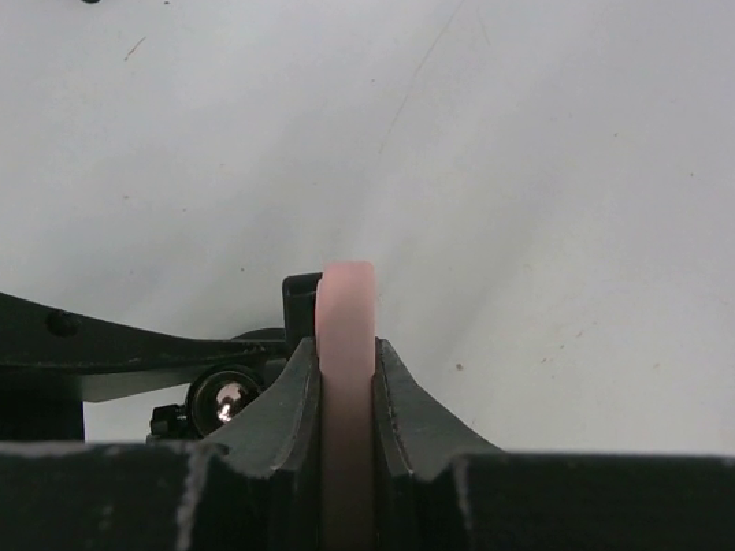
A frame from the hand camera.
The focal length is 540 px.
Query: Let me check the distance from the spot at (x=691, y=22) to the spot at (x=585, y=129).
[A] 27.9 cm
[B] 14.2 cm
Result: [B]
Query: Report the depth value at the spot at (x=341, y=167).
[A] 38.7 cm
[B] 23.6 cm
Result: [A]
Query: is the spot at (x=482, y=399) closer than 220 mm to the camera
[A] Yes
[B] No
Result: [B]
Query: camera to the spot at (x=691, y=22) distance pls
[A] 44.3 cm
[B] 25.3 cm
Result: [A]
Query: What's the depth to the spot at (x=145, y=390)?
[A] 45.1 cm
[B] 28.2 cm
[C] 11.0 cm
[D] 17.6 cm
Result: [D]
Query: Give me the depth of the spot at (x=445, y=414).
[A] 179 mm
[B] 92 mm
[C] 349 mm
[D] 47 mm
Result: [B]
